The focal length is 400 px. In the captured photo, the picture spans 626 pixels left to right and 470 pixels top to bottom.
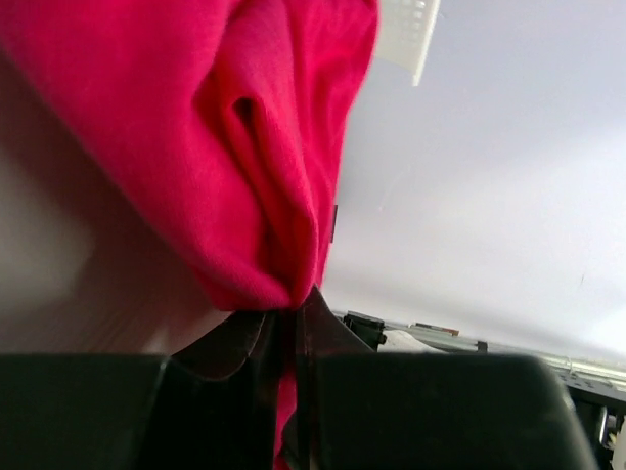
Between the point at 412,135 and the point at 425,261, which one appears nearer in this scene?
the point at 412,135

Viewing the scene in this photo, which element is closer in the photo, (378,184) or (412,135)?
(412,135)

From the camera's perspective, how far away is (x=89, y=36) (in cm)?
7.9

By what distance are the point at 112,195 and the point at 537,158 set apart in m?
0.78

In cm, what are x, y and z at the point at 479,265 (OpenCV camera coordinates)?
(36.3, 6.7, 87.7)

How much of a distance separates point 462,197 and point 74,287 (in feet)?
2.59

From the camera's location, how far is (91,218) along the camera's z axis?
0.10 m

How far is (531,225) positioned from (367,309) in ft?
1.37

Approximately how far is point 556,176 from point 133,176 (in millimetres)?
814

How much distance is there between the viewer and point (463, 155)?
0.75 m

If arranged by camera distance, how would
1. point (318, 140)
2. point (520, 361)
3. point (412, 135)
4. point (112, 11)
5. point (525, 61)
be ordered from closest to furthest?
point (520, 361), point (112, 11), point (318, 140), point (525, 61), point (412, 135)

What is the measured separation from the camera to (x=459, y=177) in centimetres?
77.5

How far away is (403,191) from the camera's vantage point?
81.6cm

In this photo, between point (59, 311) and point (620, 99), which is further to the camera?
point (620, 99)

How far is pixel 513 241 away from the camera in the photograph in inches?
32.53

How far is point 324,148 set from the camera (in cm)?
19.0

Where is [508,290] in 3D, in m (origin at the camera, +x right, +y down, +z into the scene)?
(0.442, 0.125, 0.905)

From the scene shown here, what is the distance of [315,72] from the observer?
0.18 metres

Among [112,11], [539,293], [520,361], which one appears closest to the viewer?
[520,361]

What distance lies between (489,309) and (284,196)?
948mm

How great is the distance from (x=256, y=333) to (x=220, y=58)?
0.07 m

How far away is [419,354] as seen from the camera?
3.5 centimetres

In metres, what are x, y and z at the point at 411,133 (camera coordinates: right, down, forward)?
(0.182, -0.187, 0.744)
